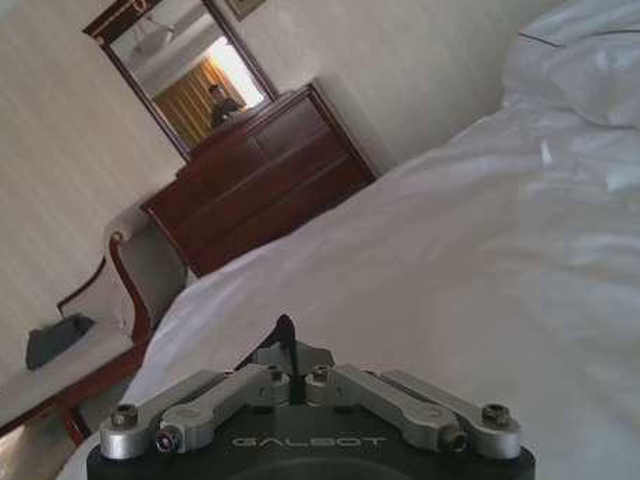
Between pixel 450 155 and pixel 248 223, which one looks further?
pixel 248 223

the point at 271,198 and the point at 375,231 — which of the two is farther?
the point at 271,198

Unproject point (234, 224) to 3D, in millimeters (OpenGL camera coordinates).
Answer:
(-475, 85, -3045)

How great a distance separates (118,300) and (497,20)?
8.508 ft

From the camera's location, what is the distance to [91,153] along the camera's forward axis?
339.5cm

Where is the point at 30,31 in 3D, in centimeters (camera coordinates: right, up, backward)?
(-174.2, 125.7, -315.8)

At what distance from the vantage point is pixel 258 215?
119.09 inches

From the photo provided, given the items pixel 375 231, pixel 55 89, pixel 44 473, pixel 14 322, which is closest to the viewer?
pixel 375 231

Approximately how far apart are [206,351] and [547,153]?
69.0 centimetres

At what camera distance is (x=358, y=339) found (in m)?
0.751

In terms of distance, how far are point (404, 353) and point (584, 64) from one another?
559 millimetres

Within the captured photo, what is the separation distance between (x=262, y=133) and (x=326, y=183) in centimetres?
42.3

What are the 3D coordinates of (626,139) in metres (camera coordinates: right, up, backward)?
(0.420, 0.139, -0.806)

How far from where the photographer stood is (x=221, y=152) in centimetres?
292.3

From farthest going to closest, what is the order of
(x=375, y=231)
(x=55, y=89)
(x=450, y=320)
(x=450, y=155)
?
(x=55, y=89)
(x=450, y=155)
(x=375, y=231)
(x=450, y=320)

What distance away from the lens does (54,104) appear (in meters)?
3.299

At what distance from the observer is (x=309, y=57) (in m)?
3.176

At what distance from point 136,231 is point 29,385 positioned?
50.18 inches

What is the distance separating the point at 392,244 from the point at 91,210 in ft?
9.919

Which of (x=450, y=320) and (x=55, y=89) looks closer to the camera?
(x=450, y=320)

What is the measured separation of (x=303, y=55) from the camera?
10.412 feet

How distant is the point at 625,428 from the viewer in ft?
1.380

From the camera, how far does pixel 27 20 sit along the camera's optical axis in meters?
3.136
